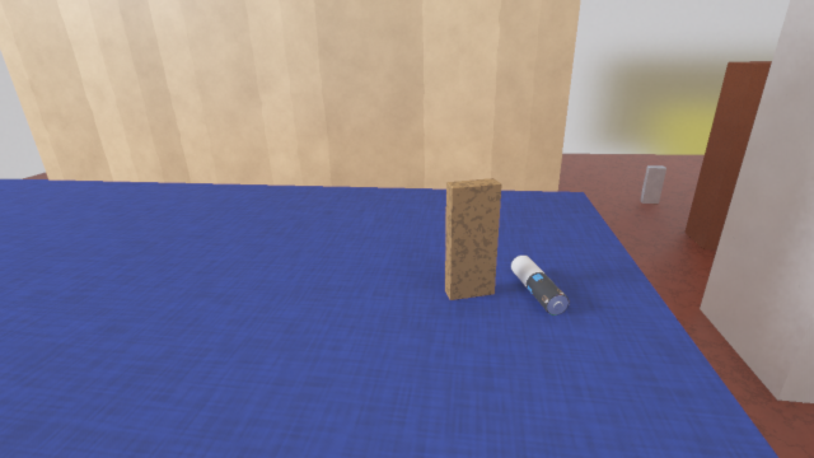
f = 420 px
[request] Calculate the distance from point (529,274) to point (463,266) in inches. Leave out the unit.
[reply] 2
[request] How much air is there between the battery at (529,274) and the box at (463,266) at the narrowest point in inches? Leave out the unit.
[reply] 1
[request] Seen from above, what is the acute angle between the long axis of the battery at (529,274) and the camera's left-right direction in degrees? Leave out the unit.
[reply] 80
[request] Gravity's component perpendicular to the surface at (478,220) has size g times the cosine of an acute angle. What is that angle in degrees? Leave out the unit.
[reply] 90
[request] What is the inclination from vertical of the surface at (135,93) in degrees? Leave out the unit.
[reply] 0
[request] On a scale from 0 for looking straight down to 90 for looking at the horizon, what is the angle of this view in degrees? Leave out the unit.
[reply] 67
